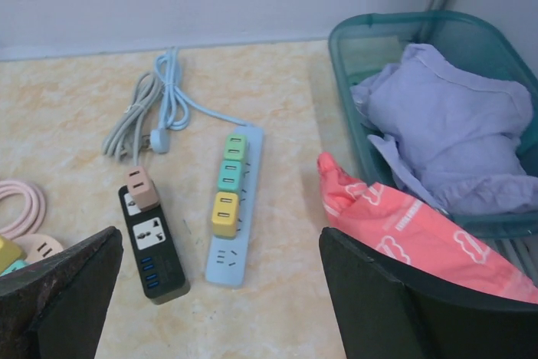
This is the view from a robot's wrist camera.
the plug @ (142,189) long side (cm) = 5.3
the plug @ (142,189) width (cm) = 3.0
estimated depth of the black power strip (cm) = 37.2
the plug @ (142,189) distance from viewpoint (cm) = 38.4
